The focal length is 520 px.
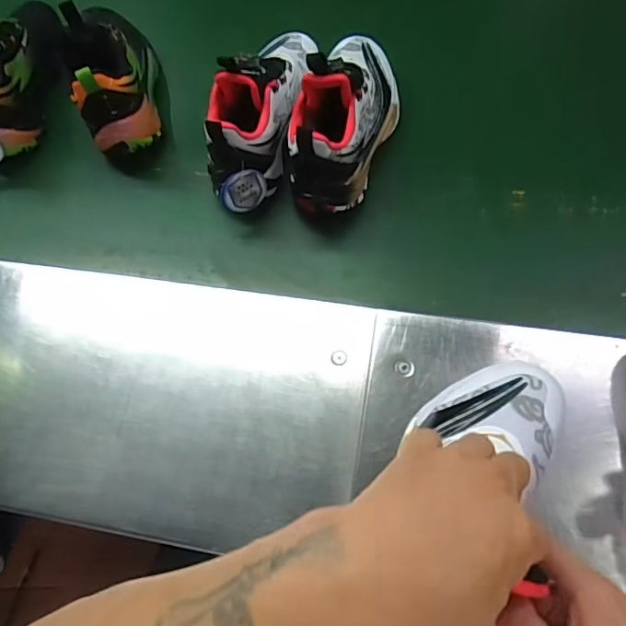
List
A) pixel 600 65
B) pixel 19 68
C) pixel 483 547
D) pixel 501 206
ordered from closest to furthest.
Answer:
pixel 483 547 < pixel 501 206 < pixel 19 68 < pixel 600 65

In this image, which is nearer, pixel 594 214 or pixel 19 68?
pixel 594 214

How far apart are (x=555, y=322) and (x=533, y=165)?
200mm

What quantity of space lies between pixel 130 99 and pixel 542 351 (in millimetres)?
514

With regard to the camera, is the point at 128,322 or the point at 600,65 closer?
the point at 128,322

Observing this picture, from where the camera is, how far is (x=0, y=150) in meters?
0.627

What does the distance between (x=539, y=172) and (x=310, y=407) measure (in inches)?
14.91

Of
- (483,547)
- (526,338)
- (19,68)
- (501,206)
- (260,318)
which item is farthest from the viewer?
(19,68)

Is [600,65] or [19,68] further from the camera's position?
[600,65]

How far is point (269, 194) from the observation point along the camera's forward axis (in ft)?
1.913

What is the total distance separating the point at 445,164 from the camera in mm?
616

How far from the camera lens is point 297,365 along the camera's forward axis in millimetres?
480

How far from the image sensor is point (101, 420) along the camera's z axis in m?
0.475

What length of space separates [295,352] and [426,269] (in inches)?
6.62

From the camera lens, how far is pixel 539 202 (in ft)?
1.860

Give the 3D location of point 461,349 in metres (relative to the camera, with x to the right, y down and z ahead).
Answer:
(0.136, 0.033, 0.473)

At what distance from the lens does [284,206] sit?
599 millimetres

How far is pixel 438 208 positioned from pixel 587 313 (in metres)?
0.189

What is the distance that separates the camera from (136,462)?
1.498ft

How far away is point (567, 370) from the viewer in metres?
0.452

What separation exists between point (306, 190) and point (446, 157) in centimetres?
19.5

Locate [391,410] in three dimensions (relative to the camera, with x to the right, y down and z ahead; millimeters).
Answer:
(69, 86, 456)

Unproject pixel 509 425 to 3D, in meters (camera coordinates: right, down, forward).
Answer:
(0.141, 0.081, 0.373)
